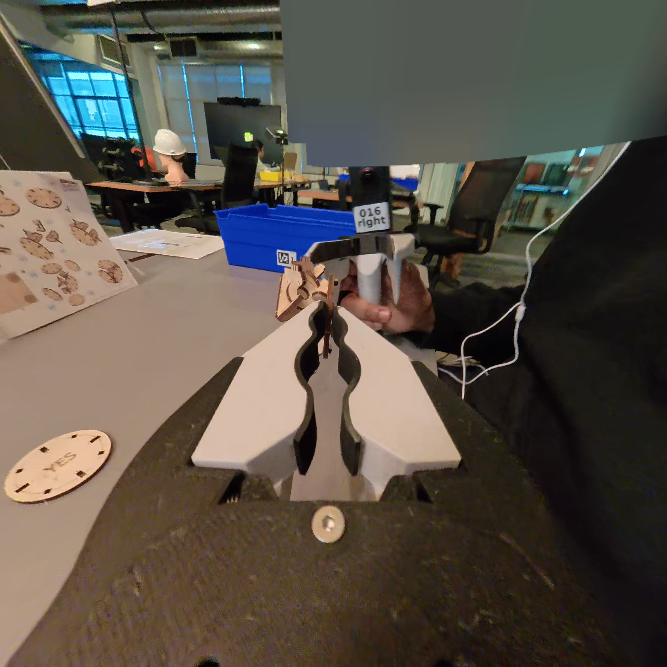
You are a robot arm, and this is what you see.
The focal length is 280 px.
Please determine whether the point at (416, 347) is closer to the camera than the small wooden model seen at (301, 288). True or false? False.
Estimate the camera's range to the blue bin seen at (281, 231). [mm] 510 millimeters.
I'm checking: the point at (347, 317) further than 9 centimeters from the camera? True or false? True.
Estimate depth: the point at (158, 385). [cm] 26.2 centimeters.
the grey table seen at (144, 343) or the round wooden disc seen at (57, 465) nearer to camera The round wooden disc.
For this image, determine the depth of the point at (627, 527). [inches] 5.6 inches.
